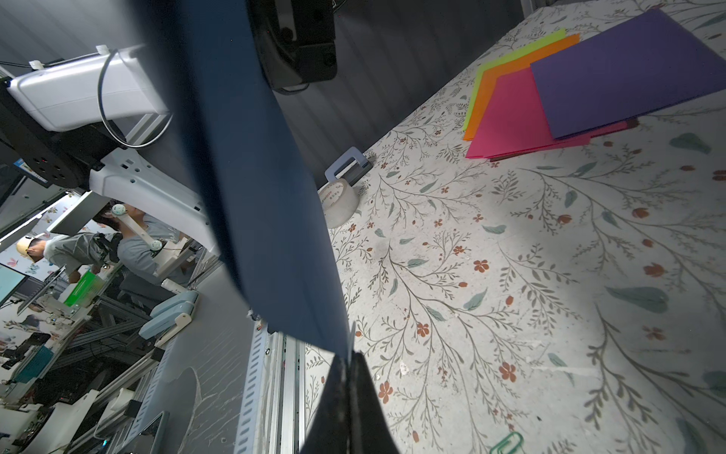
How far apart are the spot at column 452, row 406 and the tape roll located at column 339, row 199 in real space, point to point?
14.2 in.
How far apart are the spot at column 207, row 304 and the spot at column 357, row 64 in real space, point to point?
28.1 in.
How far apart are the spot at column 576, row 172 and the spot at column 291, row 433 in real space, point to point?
17.5 in.
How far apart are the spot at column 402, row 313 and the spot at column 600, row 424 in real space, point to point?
7.1 in.
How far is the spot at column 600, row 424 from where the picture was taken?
6.8 in.
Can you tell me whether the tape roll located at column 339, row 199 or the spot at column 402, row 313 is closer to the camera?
The spot at column 402, row 313.
